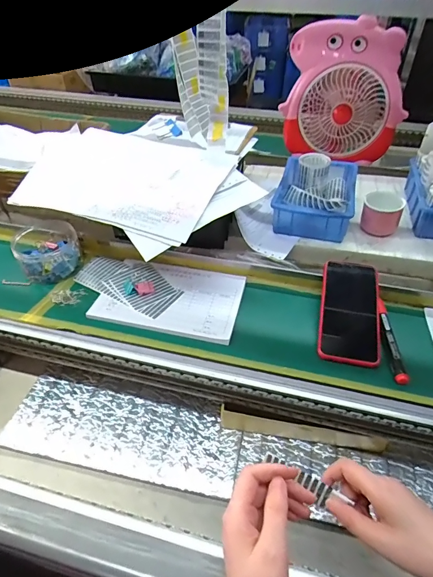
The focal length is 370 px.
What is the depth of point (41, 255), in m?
0.584
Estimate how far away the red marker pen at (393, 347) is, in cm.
49.4
